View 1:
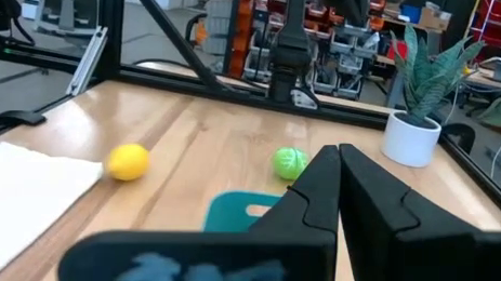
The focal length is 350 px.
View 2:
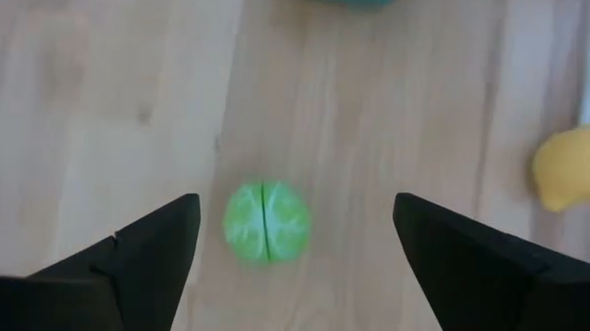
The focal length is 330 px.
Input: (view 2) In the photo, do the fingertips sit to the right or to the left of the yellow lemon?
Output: left
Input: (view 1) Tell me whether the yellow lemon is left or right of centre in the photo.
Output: left
